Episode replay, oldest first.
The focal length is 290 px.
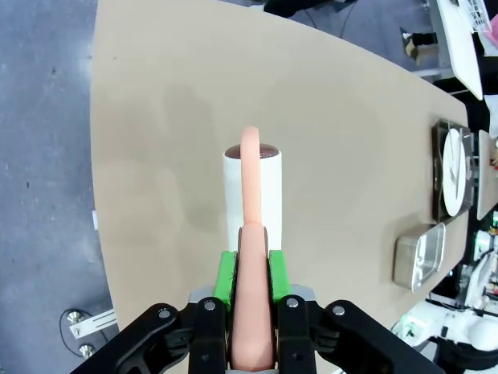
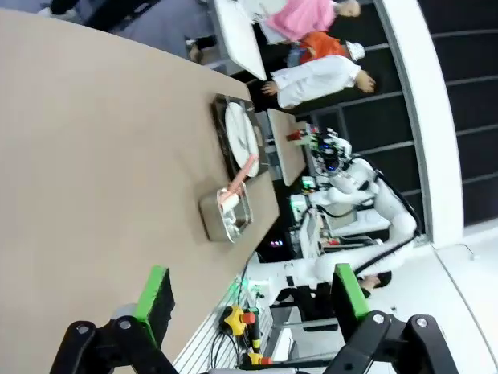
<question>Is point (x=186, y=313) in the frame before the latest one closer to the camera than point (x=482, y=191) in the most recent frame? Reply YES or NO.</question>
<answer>YES</answer>
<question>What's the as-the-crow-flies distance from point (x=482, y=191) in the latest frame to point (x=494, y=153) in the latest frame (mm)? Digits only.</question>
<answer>661</answer>
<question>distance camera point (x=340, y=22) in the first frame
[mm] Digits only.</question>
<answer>1828</answer>
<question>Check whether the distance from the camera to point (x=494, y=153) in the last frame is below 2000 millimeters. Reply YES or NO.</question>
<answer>NO</answer>
